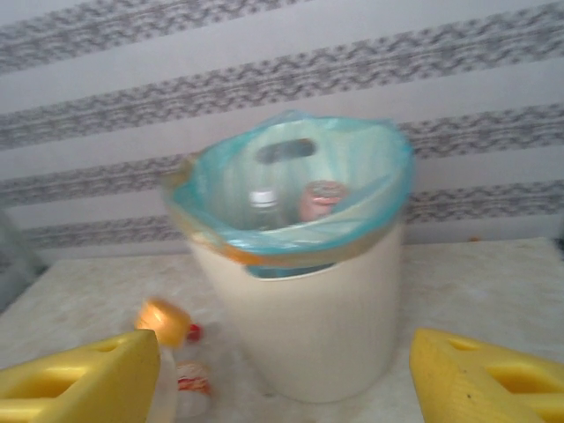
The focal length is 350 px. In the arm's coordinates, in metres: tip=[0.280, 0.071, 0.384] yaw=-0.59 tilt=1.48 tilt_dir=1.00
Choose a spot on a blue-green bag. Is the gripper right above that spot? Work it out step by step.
Blue-green bag: at (361, 175)
Spot straight below the gripper: below the image
Offset right in the image ≈ 0.078 m
Offset up in the image ≈ 0.352 m
Image right, in the arm's axes = (cos(yaw), sin(yaw)) = (cos(-0.59), sin(-0.59)) = (0.831, -0.556)
Image up, in the arm's axes = (-sin(yaw), cos(yaw)) = (0.556, 0.831)
Move = offset right × image right + offset up × image up = 0.078 × (0.831, -0.556) + 0.352 × (0.556, 0.831) = (0.261, 0.249) m
New position = tip + move = (0.280, 0.071) + (0.261, 0.249) = (0.541, 0.320) m
Distance to move = √(0.261² + 0.249²) = 0.361 m
Lined up (within 0.02 m)? 0.361 ≥ 0.02, so no
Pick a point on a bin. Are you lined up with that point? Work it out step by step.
Bin: at (308, 335)
Spot straight below the gripper: below the image
Offset right in the image ≈ -0.019 m
Offset up in the image ≈ 0.180 m
Image right, in the arm's axes = (cos(yaw), sin(yaw)) = (cos(-0.59), sin(-0.59)) = (0.831, -0.556)
Image up, in the arm's axes = (-sin(yaw), cos(yaw)) = (0.556, 0.831)
Move = offset right × image right + offset up × image up = -0.019 × (0.831, -0.556) + 0.180 × (0.556, 0.831) = (0.084, 0.160) m
New position = tip + move = (0.280, 0.071) + (0.084, 0.160) = (0.364, 0.231) m
Distance to move = √(0.084² + 0.160²) = 0.181 m
Lined up (within 0.02 m)? 0.181 ≥ 0.02, so no
